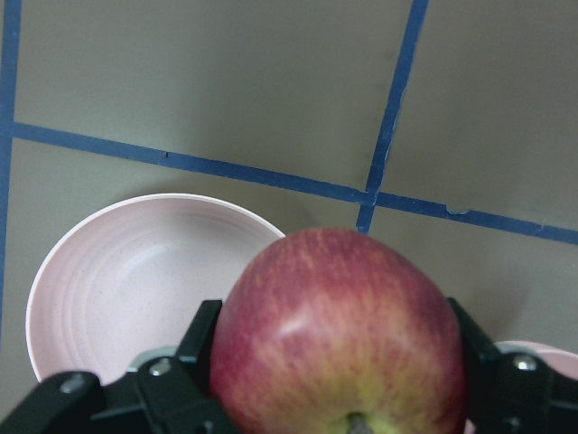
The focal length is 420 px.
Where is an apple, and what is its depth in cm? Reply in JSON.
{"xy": [338, 341], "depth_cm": 10.2}
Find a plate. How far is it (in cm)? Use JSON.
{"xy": [119, 289], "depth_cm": 28.9}
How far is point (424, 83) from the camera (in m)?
0.273
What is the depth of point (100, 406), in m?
0.099
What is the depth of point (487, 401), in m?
0.081
